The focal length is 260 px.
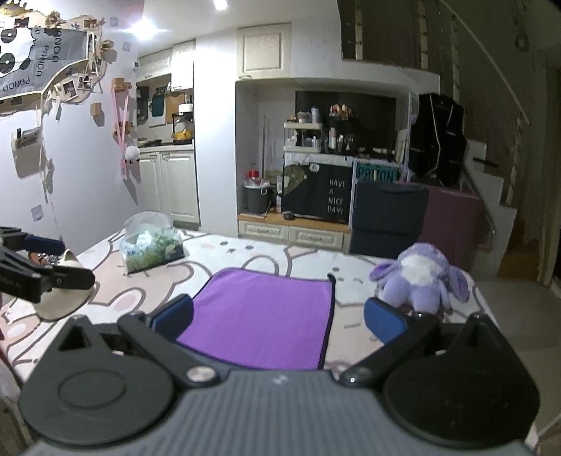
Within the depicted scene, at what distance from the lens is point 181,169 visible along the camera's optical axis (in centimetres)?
249.3

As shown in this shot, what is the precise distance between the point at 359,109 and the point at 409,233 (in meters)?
1.481

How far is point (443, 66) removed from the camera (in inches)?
58.38

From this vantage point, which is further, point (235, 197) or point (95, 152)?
point (235, 197)

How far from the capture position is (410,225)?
1237 millimetres

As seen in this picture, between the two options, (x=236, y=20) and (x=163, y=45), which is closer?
(x=236, y=20)

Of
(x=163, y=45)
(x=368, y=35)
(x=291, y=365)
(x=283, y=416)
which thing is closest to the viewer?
(x=283, y=416)

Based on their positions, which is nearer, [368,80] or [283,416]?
[283,416]

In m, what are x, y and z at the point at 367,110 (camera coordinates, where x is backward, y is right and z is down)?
(-2.197, 0.801, -1.091)

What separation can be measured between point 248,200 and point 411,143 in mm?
1517

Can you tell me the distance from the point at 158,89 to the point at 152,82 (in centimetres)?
19.9

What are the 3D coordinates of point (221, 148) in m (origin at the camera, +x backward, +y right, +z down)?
(-2.273, -0.525, -0.716)

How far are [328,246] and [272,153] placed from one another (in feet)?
3.597

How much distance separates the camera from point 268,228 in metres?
2.423

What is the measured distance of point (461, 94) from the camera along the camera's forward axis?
152.8 cm

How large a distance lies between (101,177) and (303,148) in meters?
1.610

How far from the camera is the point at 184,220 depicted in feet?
8.918

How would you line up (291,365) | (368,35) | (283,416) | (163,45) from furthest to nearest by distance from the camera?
(163,45)
(368,35)
(291,365)
(283,416)

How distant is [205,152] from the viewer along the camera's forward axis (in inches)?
91.88

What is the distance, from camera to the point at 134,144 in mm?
1192

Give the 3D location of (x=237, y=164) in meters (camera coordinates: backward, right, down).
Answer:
(-2.332, -0.387, -0.577)

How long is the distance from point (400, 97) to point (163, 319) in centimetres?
247.6

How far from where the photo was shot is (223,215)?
2.529 m
